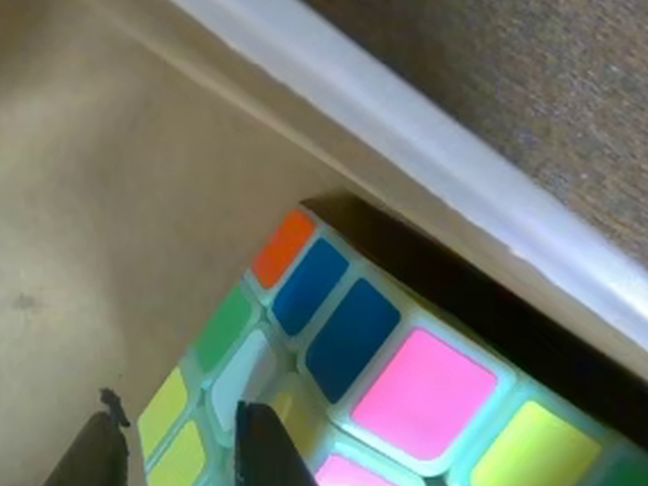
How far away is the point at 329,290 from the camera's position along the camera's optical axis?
117mm

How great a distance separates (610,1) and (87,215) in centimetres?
11.3

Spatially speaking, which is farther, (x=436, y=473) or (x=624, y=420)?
(x=624, y=420)

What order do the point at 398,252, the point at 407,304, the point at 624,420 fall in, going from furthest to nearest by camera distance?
the point at 398,252 → the point at 624,420 → the point at 407,304

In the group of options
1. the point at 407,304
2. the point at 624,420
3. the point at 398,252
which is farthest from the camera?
the point at 398,252

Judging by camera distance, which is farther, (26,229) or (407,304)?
(26,229)

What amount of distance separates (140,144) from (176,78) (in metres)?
0.014

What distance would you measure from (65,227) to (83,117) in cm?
2.2

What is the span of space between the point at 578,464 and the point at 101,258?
0.086 m

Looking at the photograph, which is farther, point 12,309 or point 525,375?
point 12,309

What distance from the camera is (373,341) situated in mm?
102

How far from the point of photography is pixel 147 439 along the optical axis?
135mm

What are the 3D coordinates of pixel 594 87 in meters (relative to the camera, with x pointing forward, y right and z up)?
(0.166, 0.054, 0.032)

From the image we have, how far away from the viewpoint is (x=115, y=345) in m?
0.147

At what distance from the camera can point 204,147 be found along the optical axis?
141mm

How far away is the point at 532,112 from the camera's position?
16.3 centimetres

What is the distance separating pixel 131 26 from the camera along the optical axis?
0.426 feet

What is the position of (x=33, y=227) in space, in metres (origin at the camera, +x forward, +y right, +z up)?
(0.134, -0.055, 0.003)

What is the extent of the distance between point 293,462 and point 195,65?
0.265 ft

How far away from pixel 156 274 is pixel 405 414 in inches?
2.49

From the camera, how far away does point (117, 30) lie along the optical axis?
129mm

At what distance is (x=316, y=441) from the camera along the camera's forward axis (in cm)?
9.9

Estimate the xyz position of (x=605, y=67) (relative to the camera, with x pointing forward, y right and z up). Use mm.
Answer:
(165, 57, 37)
